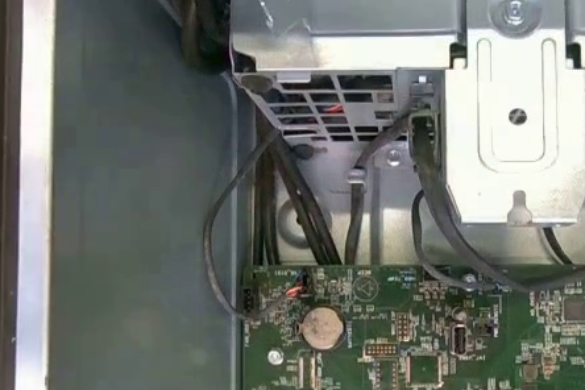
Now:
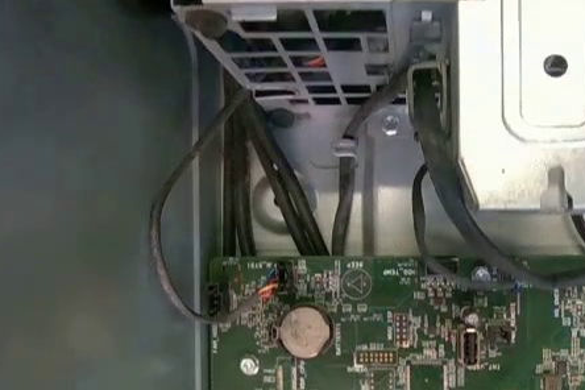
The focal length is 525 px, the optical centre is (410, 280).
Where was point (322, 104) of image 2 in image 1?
[338, 141]
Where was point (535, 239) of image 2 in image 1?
[514, 251]
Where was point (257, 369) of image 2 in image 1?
[282, 360]
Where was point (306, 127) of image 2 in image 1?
[324, 159]
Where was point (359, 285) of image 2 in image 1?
[367, 289]
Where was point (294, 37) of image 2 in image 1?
[321, 93]
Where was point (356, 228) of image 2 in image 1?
[365, 242]
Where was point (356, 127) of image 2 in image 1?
[365, 159]
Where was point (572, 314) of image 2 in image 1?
[545, 313]
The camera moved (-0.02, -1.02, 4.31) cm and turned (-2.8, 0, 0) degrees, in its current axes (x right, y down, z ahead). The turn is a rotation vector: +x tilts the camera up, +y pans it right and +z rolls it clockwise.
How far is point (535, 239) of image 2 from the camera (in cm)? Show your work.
Match in image 1: (514, 251)
Lens distortion: small
Corrected for the turn = (514, 251) rotated by (2.8, 0, 0) degrees = (514, 225)
Disparity in x = 514 - 535 = -21 px
Pixels from centre = 514 - 410 = 104 px
Depth = (focal length * move right - pixels from centre * move ahead) / disparity = (525 * (-0.02) - 104 * 4.31) / (-21) = (-10.5 - 448.24) / (-21) = -458.74 / (-21) = 21.8 cm
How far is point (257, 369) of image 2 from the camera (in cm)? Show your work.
Match in image 1: (282, 360)
Lens distortion: small
Corrected for the turn = (282, 360) rotated by (2.8, 0, 0) degrees = (283, 334)
Disparity in y = 334 - 369 = -35 px
Pixels from centre = 334 - 280 = 54 px
Depth = (focal length * move down - pixels from centre * move ahead) / disparity = (525 * (-1.02) - 54 * 4.31) / (-35) = (-535.5 - 232.74) / (-35) = -768.24 / (-35) = 21.9 cm
